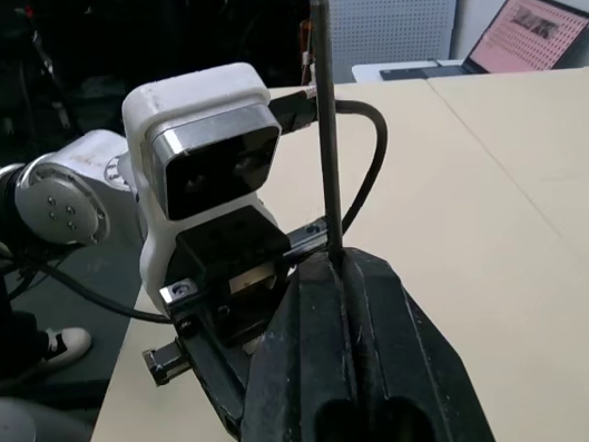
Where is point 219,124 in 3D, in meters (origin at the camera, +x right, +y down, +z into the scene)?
(-0.023, -0.030, 0.135)

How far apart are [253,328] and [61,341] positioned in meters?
1.082

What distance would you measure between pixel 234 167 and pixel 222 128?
0.019 m

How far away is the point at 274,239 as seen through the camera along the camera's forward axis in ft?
0.557

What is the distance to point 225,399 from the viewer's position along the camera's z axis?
12.6 centimetres

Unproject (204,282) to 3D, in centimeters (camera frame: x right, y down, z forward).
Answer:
(-3.2, 2.2, 15.5)

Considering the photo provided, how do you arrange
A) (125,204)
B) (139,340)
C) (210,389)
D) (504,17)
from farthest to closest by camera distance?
(504,17) > (139,340) > (125,204) > (210,389)

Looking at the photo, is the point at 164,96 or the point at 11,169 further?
the point at 11,169

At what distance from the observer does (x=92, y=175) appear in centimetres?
23.8

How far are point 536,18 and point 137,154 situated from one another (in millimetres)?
973

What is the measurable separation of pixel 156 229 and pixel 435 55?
1.135m

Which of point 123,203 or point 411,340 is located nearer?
point 411,340

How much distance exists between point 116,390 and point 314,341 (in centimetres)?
27.0

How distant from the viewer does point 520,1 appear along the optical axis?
89.6cm

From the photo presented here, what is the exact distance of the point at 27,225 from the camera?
0.904ft

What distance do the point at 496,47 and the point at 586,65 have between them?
0.167 m

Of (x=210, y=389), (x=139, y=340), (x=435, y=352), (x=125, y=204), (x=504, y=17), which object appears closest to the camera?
(x=435, y=352)

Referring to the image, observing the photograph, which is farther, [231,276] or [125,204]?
[125,204]

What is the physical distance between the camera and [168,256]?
0.569 feet

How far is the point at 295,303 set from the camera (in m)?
0.073

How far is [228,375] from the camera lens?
132 mm

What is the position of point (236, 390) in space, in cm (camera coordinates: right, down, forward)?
(-1.7, 4.9, 12.7)

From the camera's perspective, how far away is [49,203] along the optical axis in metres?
0.255
